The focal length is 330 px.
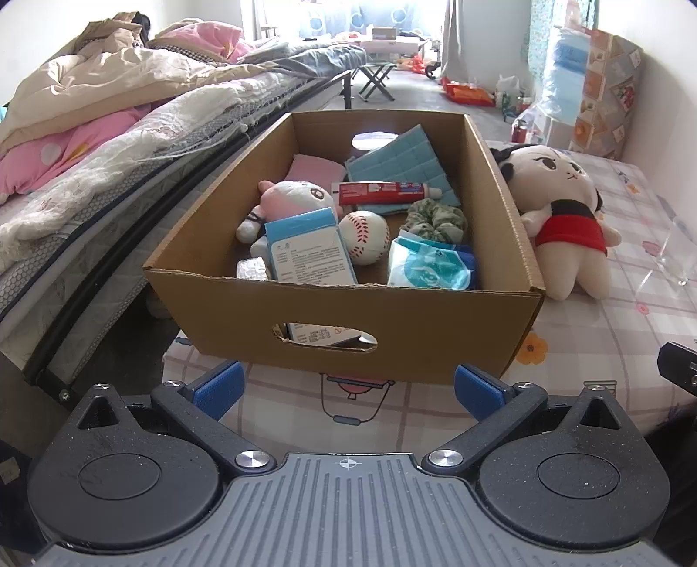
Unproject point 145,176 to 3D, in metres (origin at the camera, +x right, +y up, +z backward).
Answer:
(-0.330, 0.179, -0.432)

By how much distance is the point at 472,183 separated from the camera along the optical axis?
1.165ft

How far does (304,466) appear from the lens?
2.25 inches

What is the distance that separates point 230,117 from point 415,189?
455 millimetres

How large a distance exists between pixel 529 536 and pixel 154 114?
0.687 meters

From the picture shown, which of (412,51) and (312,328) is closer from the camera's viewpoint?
(312,328)

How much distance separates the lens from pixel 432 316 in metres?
0.191

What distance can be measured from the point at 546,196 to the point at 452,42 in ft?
8.488

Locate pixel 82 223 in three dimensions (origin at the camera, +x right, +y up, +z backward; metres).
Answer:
(-0.372, 0.088, -0.336)

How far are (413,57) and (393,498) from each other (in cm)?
385.9

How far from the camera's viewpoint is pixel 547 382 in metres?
0.232

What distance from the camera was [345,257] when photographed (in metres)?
0.289

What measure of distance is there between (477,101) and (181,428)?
2.661m

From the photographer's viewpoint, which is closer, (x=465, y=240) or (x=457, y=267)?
(x=457, y=267)

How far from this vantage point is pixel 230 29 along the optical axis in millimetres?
789

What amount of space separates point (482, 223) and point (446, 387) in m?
0.161

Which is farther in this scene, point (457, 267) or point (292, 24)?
point (292, 24)

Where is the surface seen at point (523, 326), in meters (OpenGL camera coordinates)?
(0.110, -0.025, -0.185)

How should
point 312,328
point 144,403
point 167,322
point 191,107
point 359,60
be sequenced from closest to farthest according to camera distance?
point 144,403 → point 312,328 → point 191,107 → point 167,322 → point 359,60

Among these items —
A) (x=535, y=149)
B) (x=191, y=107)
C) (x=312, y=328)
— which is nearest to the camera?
(x=312, y=328)

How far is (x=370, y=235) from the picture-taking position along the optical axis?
1.033ft

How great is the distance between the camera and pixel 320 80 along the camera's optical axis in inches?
37.37

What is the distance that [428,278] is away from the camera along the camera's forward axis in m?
0.268
